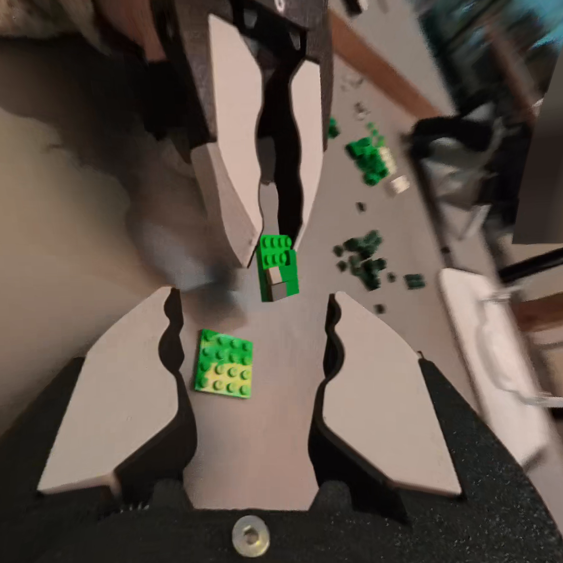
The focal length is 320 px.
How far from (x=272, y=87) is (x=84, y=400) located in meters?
0.161

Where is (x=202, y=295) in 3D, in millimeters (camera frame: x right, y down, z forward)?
(-44, 9, 172)

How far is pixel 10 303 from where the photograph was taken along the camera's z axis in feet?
0.374

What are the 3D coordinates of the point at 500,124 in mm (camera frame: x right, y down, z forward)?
(269, -189, 446)

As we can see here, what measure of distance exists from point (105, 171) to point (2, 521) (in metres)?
0.159

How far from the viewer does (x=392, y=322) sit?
29.0cm

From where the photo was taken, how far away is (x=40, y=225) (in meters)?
0.133

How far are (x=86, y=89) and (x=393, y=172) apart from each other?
32.5 centimetres

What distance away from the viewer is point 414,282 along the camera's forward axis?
0.341 m

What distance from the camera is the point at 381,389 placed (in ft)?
0.263

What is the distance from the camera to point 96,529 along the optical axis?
0.143ft

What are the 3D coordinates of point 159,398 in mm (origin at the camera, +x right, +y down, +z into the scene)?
(-30, 29, 72)

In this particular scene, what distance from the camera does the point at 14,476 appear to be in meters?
0.053

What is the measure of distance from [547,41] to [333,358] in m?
5.097

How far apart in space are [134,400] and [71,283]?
8.6cm

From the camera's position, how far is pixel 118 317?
138 millimetres

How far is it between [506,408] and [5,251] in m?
0.469

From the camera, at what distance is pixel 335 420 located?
0.071 metres
